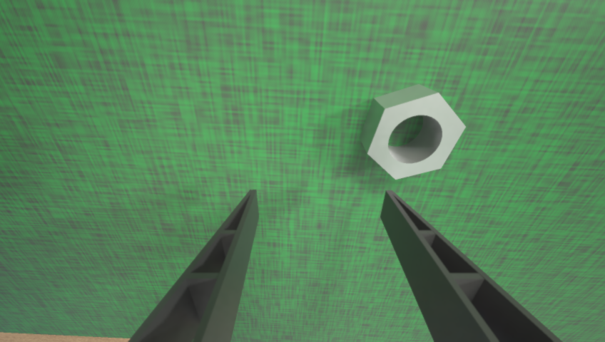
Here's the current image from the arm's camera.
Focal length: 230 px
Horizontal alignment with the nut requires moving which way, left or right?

right

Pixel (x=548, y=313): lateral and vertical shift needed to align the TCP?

right 22.1 cm / down 15.1 cm

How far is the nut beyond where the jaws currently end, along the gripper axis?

~2.0 cm

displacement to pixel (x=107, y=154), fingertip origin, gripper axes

left 12.6 cm / up 1.1 cm / forward 3.6 cm

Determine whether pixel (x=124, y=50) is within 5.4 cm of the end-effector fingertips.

no

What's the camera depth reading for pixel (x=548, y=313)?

~21.3 cm

